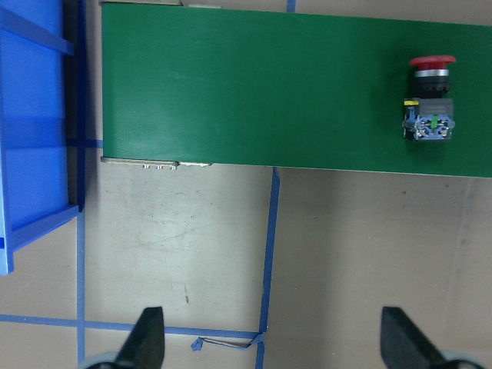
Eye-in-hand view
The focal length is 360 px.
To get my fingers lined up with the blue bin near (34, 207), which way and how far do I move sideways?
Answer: Measured sideways from the fingers, the position of the blue bin is 23.2 cm to the left.
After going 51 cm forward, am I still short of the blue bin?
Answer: No
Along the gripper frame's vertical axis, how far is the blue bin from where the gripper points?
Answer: The up/down move of the end effector in its own frame that lines it up with the blue bin is 1.2 cm up.
